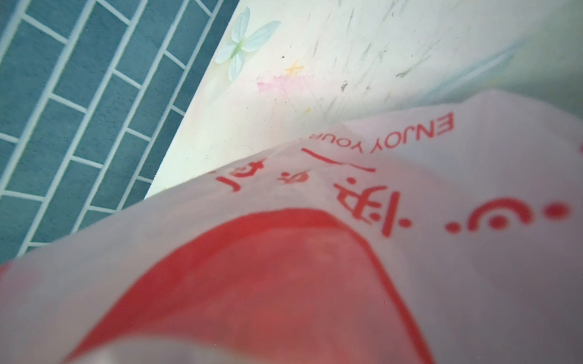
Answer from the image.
I need to know which is nearer the camera, pixel x=58, y=186 or pixel x=367, y=342.
A: pixel x=58, y=186
B: pixel x=367, y=342
B

Who is nearer to the camera, pixel x=77, y=206 or pixel x=396, y=44?
A: pixel x=77, y=206
B: pixel x=396, y=44
B

How far away does pixel x=418, y=45 sit from the point where this was shot?
A: 7.6 cm
B: 14.7 cm
C: 28.5 cm
D: 55.2 cm
B

Would pixel x=536, y=61 be more than 7 cm from the camera in this shot?
A: Yes
B: No
A

Between pixel x=418, y=45 and pixel x=77, y=206, how far is it?
A: 26.6 cm
B: 75.8 cm
C: 44.9 cm
C

Depth of pixel x=83, y=158 from the viewer?
A: 30.3 cm
B: 14.7 cm
A

Using depth, how far is pixel x=58, y=186 from pixel x=536, y=61?
A: 104.5 cm
B: 48.1 cm
B

